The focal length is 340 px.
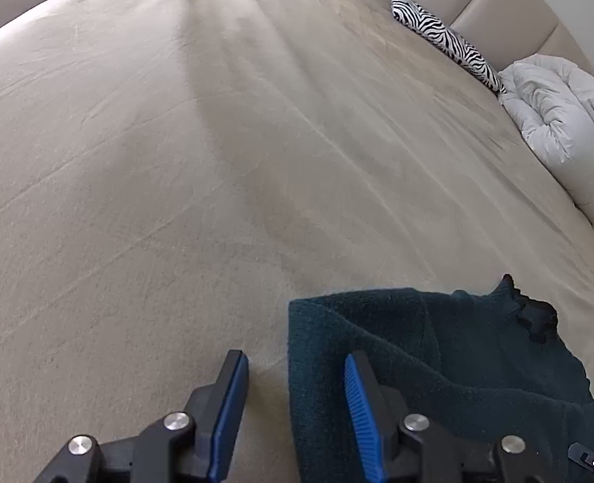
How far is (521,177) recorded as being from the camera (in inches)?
23.52

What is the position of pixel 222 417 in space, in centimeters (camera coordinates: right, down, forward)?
(-1.9, 4.3, 7.2)

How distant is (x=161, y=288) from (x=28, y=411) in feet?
0.232

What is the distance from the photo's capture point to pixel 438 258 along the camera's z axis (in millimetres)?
231

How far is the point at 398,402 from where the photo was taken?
82 mm

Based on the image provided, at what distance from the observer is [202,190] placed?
152 millimetres

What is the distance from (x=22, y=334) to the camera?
0.272ft

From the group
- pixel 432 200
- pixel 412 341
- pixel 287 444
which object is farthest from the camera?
pixel 432 200

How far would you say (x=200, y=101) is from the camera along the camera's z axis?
18.4 cm

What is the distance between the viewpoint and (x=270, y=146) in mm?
194

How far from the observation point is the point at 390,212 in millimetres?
227

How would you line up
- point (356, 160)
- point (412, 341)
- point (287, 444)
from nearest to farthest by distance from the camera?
point (287, 444) < point (412, 341) < point (356, 160)

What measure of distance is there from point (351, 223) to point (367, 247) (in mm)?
17

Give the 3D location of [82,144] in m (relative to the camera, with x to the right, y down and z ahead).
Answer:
(-0.103, -0.049, 0.132)

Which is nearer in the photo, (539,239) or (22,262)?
(22,262)

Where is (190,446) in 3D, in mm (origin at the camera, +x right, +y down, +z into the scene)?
(-25, 47, 63)

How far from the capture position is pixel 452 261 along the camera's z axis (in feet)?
0.789

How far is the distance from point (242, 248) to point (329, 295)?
4.6 cm

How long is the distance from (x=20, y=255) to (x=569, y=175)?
1265 mm

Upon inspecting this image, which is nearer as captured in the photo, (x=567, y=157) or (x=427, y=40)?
(x=567, y=157)

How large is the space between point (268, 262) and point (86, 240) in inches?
3.17

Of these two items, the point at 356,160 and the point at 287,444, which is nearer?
the point at 287,444

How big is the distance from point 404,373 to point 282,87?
220 mm
